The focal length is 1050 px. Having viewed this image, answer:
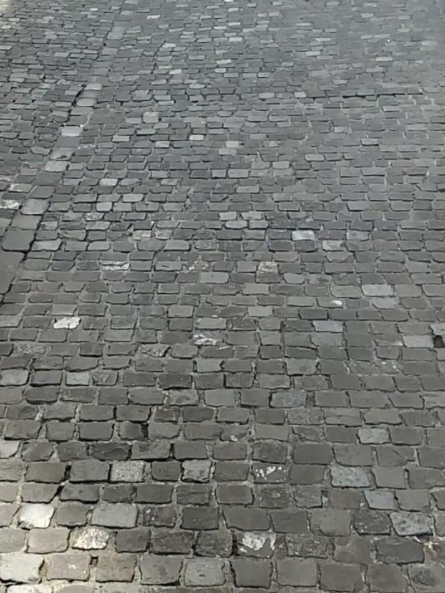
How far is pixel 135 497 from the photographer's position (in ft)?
8.66

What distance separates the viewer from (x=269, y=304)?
3.68 m

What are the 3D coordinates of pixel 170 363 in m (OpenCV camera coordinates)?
(-0.16, 0.21, 3.29)

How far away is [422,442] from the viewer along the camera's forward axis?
9.43 feet

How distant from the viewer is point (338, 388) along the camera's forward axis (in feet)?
10.3

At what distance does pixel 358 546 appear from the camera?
8.02 ft

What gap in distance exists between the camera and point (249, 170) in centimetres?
486

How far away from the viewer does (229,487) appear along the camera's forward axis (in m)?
2.69

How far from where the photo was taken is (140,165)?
4.93 metres

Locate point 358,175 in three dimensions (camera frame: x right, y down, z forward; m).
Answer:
(0.61, -0.54, 4.80)

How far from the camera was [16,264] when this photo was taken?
3.98 metres
